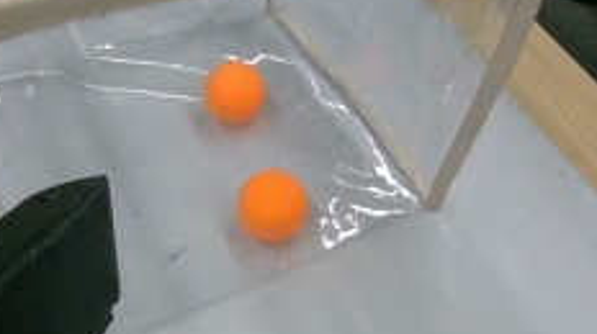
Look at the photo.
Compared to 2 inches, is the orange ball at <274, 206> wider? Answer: no
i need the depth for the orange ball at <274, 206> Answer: 0.30 meters
